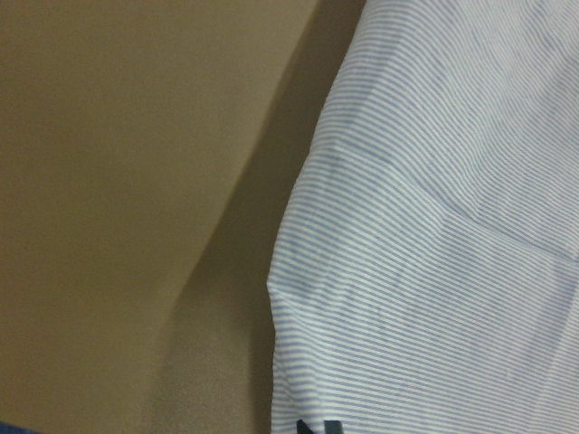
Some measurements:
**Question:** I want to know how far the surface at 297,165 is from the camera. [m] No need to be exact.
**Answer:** 0.20 meters.

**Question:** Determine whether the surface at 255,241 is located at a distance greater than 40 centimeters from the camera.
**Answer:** No.

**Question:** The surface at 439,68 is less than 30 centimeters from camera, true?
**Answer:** Yes.

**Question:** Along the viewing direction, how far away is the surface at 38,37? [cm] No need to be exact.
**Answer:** 15 centimeters.

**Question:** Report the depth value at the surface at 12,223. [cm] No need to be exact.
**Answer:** 15 centimeters.

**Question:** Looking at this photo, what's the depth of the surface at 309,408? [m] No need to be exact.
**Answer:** 0.15 meters.

